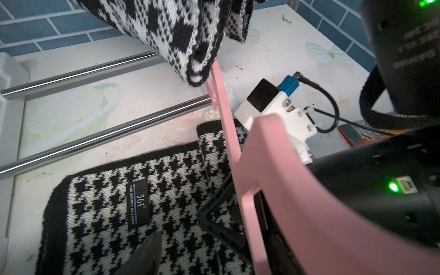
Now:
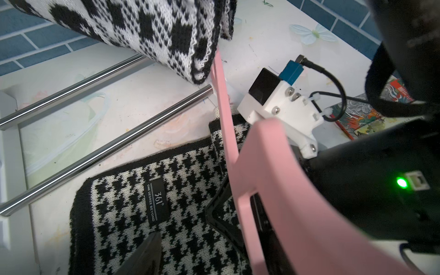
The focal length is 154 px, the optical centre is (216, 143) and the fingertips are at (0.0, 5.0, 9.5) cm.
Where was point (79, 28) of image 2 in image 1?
[97, 12]
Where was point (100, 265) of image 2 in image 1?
[69, 270]
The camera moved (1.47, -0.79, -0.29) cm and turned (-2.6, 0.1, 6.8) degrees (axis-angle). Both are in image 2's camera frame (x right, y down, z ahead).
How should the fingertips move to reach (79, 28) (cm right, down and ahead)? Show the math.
Match in image 1: (97, 12)
Lens distortion: small, but non-square pixels can throw off triangulation
Depth ≈ 17.8 cm
Right of the camera ≈ -15.8 cm
Down from the camera ≈ -12.6 cm
Offset = (right, down, depth) - fingertips = (-15.8, -12.6, 17.8) - (0.0, 5.0, 9.5) = (-15.8, -17.6, 8.3) cm
If I closed now, would that point be between the fingertips? no
